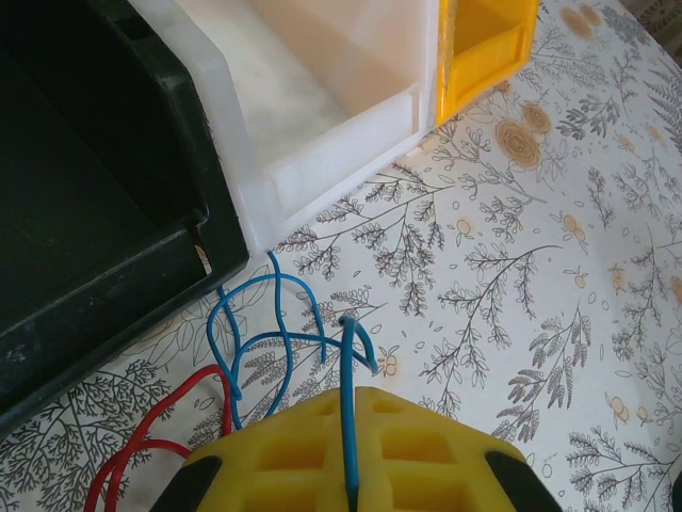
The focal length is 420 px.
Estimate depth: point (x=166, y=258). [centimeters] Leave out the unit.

12.2

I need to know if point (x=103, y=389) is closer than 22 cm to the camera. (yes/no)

yes

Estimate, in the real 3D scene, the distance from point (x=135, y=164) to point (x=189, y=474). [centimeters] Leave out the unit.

11.3

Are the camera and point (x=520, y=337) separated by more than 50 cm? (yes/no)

no

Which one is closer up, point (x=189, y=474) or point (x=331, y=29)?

point (x=189, y=474)

